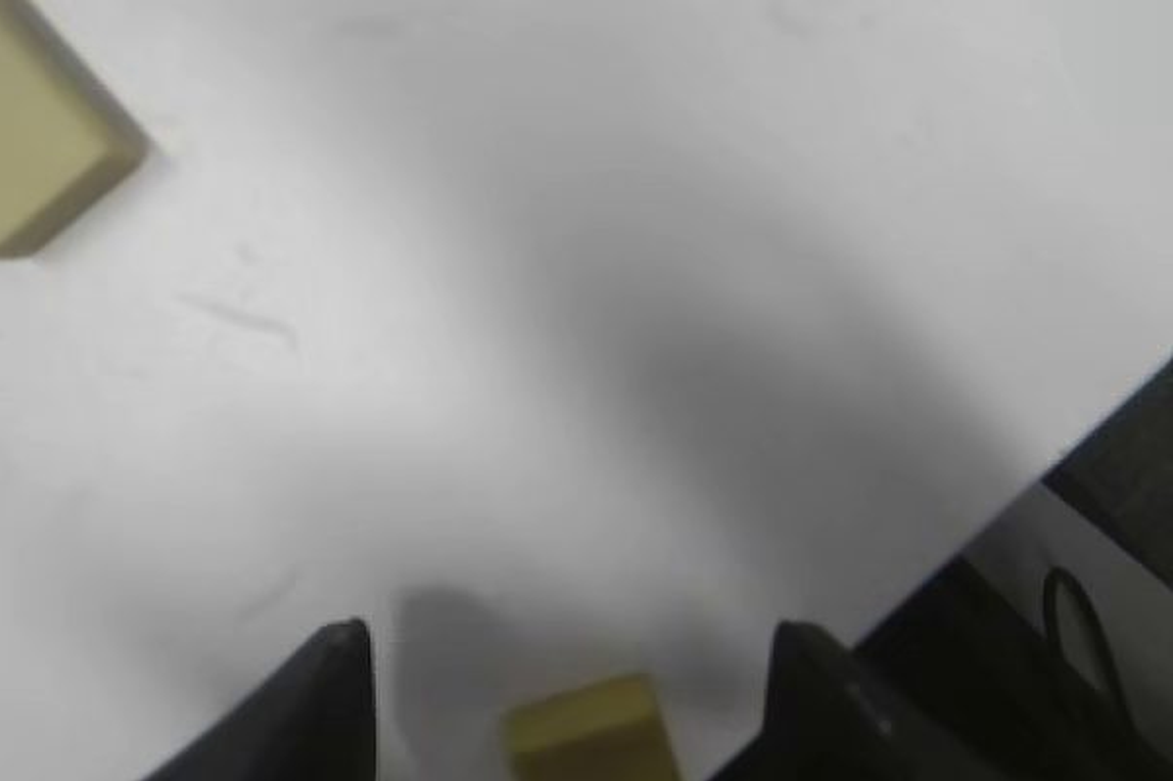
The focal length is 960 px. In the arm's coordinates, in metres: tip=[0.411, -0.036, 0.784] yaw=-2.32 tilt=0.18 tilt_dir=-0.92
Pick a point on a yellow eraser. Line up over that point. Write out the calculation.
Yellow eraser: at (592, 754)
Where the gripper would land: (558, 627)
Error right in the image ≈ 0.004 m
Error up in the image ≈ -0.014 m
Image right, in the arm's axes = (cos(yaw), sin(yaw)) = (cos(-2.32), sin(-2.32)) = (-0.681, -0.732)
Image up, in the arm's axes = (-sin(yaw), cos(yaw)) = (0.732, -0.681)
Move = error right · image right + error up · image up = 0.004 · (-0.681, -0.732) + (-0.014) · (0.732, -0.681) = (-0.013, 0.007) m
New position = tip + move = (0.411, -0.036) + (-0.013, 0.007) = (0.398, -0.029) m
Length of the move = √((-0.013)² + 0.007²) = 0.015 m
Lined up before moving (within 0.02 m)? 0.015 < 0.02, so yes
